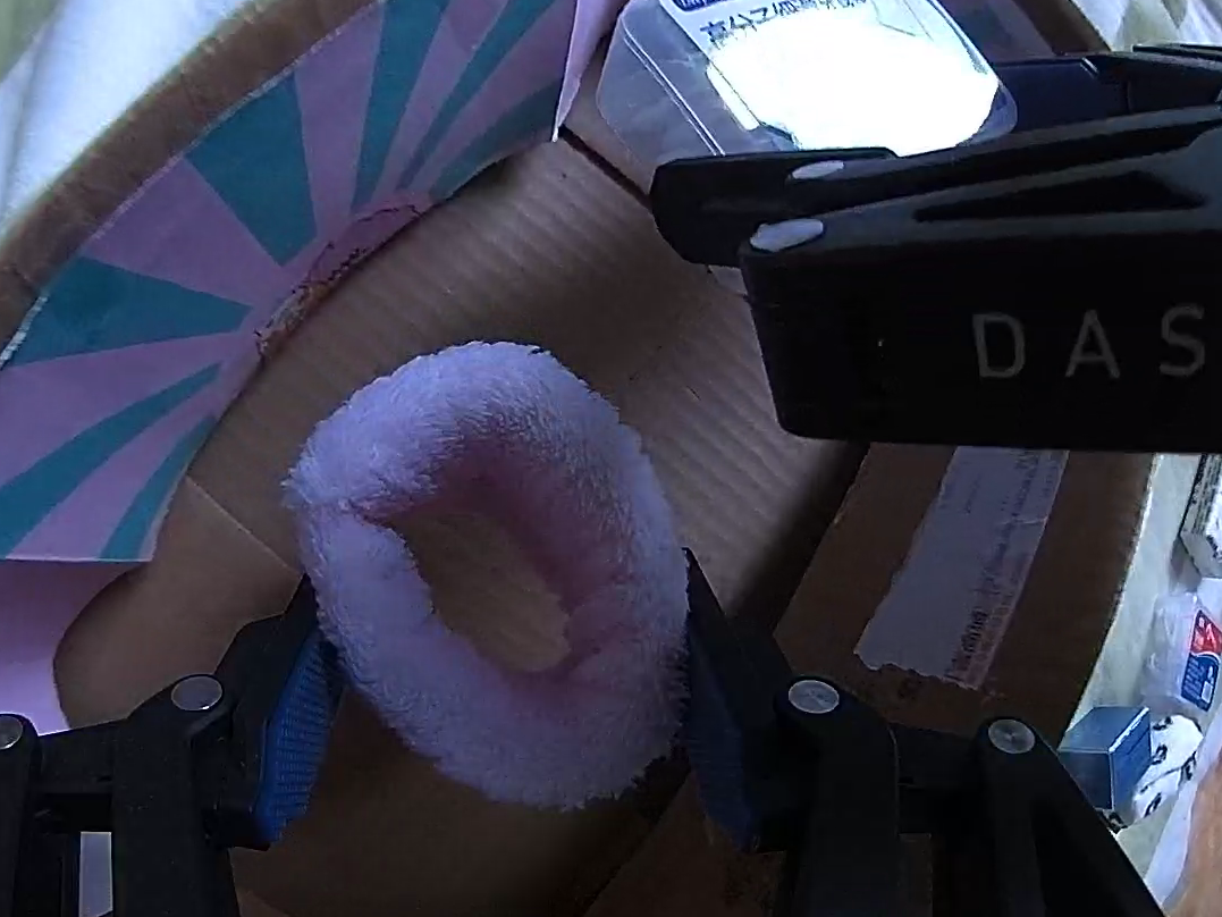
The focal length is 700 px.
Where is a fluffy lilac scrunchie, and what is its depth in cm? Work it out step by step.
Position in the image: (497, 432)
Opposite edges: (330, 637), (673, 523)
Apparent size = √((673 - 330)² + (637 - 523)²) = 361 px
Physical size ≈ 5.2 cm
Distance from the camera = focal length × physical size / apparent size = 700 × 5.2 / 361 = 10.1 cm
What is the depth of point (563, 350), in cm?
18.0
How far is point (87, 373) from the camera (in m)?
0.090
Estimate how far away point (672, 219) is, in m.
0.116
